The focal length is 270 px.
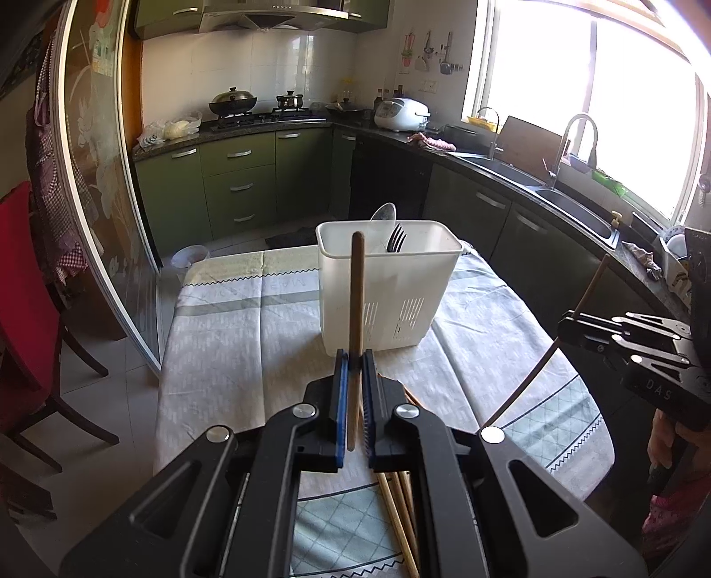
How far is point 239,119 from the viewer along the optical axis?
1.43m

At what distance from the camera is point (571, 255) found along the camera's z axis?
66.6 centimetres

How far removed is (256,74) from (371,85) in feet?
2.96

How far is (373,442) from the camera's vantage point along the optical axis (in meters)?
0.07

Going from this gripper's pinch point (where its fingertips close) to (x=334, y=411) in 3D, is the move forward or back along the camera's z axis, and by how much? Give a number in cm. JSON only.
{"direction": "back", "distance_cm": 4.8}

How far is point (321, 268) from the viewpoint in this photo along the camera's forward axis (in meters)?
0.25

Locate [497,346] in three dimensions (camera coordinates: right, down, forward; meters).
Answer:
(0.220, 0.084, 0.373)

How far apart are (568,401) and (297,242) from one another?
5.843ft

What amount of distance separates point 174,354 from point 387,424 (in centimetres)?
34.8

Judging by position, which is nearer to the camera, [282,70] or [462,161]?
[462,161]

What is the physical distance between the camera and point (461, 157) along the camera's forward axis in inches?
41.50

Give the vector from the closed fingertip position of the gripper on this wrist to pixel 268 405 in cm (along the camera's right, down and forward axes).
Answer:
(-9.6, 9.4, 15.1)

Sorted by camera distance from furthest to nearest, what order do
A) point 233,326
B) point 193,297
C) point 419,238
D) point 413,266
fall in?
point 193,297 > point 233,326 > point 419,238 > point 413,266

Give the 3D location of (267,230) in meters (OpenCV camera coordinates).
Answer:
(-0.609, -0.430, 1.852)

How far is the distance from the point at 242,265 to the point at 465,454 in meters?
0.47

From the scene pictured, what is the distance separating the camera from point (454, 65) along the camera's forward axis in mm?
1195

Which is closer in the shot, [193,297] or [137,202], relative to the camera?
[193,297]

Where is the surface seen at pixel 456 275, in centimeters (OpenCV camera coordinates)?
(19.6, -3.0, 49.7)

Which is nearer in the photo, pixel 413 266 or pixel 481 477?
pixel 481 477

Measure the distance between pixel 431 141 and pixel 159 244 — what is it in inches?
66.13

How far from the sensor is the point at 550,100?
0.91m

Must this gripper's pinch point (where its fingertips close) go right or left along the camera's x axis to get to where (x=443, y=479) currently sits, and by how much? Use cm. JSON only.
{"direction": "right", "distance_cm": 2.1}

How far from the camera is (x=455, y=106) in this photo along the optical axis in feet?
4.41

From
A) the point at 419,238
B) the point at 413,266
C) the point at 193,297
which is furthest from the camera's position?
the point at 193,297

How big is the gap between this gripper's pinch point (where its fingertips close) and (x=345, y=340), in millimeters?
188

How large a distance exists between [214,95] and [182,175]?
0.76m

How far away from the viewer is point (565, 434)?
25.3 centimetres
